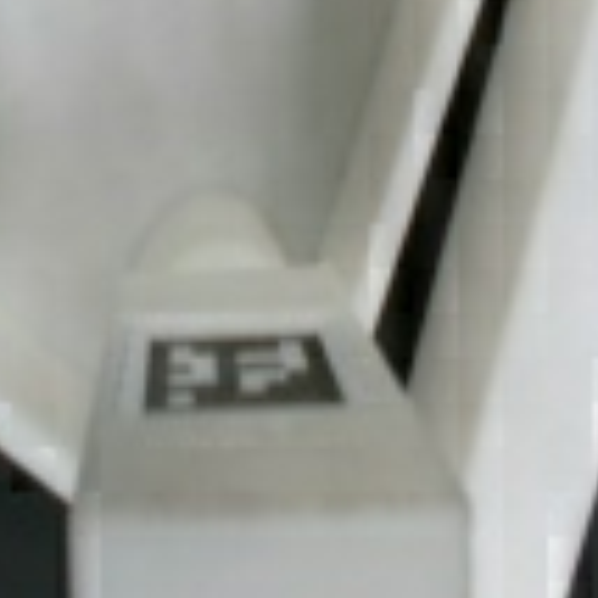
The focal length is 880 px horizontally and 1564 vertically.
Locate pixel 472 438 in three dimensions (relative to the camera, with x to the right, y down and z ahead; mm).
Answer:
(27, 12, 141)

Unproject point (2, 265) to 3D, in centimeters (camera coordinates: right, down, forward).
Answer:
(-5.2, -0.3, 15.0)

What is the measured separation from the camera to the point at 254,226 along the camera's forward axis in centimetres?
15.2

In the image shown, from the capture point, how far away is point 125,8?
14.8 centimetres

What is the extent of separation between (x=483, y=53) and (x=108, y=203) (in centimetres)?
6.8

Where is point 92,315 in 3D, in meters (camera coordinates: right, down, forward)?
(-0.037, 0.002, 0.154)

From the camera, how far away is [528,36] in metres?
0.149

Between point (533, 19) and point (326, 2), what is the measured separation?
0.033 metres

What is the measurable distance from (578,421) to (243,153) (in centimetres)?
5.9

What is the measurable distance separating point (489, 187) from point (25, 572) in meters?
0.092

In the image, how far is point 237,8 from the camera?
0.151 meters

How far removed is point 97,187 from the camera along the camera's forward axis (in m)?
0.151

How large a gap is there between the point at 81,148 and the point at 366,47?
1.99 inches

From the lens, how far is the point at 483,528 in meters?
0.142

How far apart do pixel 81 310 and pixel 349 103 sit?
0.169 feet

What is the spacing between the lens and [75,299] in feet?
0.501

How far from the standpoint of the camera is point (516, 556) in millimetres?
143

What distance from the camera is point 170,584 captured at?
0.064m
